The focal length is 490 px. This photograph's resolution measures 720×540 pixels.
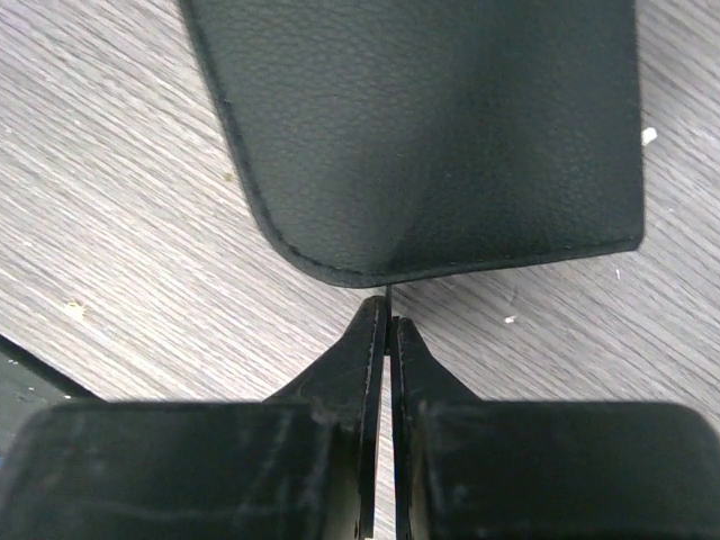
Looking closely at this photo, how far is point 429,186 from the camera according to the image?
118 mm

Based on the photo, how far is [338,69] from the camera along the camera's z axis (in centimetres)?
11.7

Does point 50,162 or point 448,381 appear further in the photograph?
point 50,162

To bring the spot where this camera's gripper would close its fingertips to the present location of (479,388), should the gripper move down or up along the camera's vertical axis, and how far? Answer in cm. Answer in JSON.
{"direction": "down", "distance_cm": 2.2}

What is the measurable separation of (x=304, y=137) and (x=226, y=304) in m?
0.07

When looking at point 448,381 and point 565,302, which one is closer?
point 448,381

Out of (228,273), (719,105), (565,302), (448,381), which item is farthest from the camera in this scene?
(228,273)

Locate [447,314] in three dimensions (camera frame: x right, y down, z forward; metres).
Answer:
(0.027, 0.014, 0.150)

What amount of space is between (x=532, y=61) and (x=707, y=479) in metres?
0.10

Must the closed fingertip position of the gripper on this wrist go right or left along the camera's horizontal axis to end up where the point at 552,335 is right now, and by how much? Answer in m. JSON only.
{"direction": "right", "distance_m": 0.050}

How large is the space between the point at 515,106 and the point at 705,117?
5.0 centimetres

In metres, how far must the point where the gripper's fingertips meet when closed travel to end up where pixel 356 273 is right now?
0.03

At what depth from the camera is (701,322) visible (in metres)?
0.13

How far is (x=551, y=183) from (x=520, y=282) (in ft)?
0.12

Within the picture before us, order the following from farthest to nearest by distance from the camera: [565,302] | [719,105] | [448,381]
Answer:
[565,302] > [719,105] > [448,381]

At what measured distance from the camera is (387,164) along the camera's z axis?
0.393 feet

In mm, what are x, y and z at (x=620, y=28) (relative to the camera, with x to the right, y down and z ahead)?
(59, -55, 105)

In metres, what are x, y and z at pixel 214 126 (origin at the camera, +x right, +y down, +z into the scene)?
(-0.043, -0.042, 0.147)

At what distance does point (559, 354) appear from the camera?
0.478ft

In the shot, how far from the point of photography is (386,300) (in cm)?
15.1

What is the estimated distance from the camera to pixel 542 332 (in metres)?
0.14

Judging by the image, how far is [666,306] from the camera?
0.13m

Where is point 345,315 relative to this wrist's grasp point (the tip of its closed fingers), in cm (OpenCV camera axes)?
(-1.4, -0.2, 1.1)

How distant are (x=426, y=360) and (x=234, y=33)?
9.3cm

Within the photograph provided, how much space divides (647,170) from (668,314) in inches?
1.69

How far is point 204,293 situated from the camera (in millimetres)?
171

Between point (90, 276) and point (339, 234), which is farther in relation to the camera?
point (90, 276)
